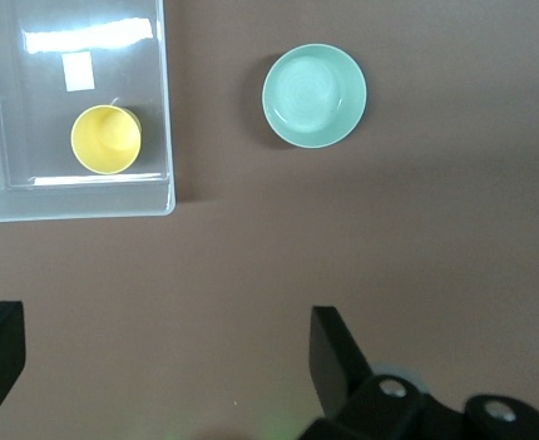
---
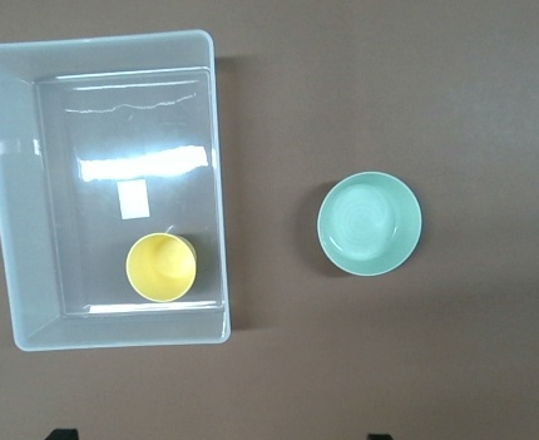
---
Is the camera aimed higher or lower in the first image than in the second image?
lower

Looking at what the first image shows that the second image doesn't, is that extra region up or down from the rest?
down

